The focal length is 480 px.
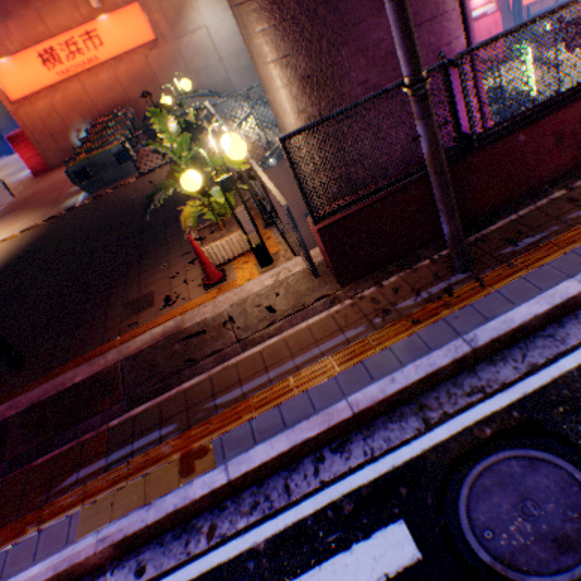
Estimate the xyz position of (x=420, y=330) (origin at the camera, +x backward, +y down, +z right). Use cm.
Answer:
(-536, 43, 147)

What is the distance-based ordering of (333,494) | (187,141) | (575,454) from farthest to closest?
(187,141)
(333,494)
(575,454)

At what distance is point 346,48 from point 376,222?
2.61m

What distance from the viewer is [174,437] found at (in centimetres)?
556

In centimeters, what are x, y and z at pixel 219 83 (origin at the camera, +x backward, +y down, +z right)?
(-2218, -980, -331)

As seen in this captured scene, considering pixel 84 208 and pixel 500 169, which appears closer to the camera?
pixel 500 169

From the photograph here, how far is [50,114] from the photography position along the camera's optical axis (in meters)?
21.2

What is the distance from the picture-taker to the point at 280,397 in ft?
17.7

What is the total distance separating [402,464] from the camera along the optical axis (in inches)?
174

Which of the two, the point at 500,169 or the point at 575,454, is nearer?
the point at 575,454

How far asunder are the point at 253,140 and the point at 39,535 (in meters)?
12.8

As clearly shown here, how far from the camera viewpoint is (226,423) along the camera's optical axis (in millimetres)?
5417

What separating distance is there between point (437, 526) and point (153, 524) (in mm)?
2676

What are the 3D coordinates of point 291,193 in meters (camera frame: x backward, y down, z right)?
(-16.77, -3.45, 0.06)

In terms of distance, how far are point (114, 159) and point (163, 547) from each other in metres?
13.2

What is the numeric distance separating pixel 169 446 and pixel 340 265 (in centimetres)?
297

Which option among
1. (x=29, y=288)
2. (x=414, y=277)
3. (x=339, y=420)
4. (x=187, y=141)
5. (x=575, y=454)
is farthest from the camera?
(x=29, y=288)

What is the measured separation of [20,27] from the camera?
19410mm

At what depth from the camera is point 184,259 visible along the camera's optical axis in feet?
29.1

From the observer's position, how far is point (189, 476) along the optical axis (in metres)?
5.04

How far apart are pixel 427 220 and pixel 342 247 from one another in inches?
48.7

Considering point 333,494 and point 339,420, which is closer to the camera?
point 333,494

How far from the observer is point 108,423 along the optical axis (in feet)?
20.6
